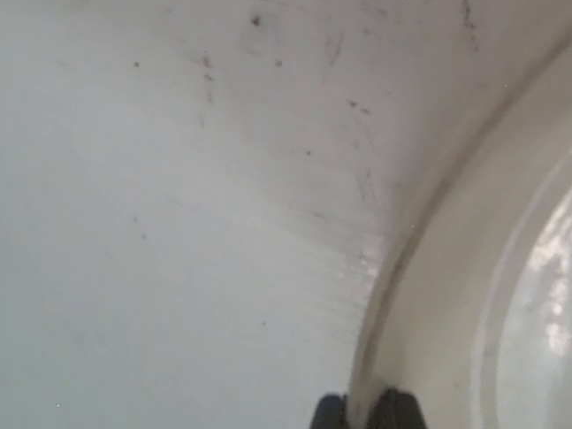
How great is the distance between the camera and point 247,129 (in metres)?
0.11

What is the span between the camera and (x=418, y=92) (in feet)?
0.30

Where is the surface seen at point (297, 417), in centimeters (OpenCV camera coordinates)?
(0.4, 3.9, 14.0)

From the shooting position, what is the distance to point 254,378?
0.458 feet

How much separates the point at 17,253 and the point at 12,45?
0.05m

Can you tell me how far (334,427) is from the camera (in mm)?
91

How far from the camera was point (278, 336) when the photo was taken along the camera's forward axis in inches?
5.16

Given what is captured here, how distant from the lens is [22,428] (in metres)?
0.18

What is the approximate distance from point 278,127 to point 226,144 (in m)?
0.01

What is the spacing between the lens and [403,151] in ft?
0.33

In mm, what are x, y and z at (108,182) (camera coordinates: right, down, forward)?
(-35, -7, 128)

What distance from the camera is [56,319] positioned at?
6.11 inches

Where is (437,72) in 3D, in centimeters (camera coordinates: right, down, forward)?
(2.4, -2.1, 9.0)

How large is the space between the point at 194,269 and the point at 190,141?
28 mm

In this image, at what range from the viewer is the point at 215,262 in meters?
0.13

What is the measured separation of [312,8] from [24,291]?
0.10 m

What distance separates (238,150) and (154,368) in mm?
61
